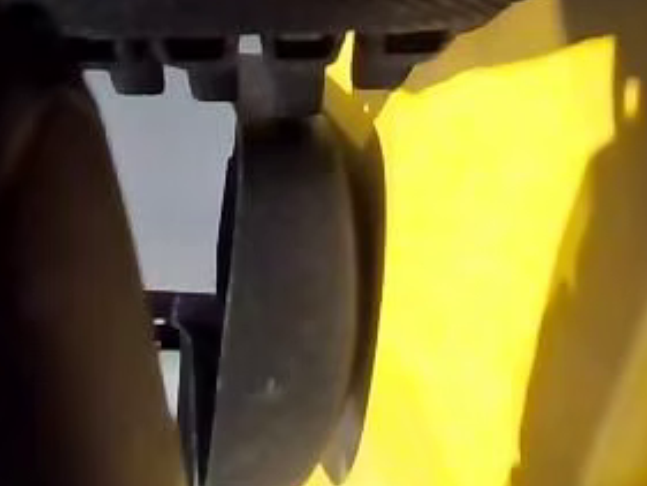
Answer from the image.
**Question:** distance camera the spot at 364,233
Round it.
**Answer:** 20 cm.

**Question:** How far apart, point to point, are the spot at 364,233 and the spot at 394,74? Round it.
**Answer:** 9 cm.

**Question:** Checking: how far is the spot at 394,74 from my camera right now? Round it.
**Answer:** 11 cm.

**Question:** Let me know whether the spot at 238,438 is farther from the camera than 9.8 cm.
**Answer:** Yep.

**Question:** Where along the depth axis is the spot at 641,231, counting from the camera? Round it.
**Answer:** 9 cm.

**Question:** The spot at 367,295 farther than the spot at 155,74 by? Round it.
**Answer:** 10 cm.

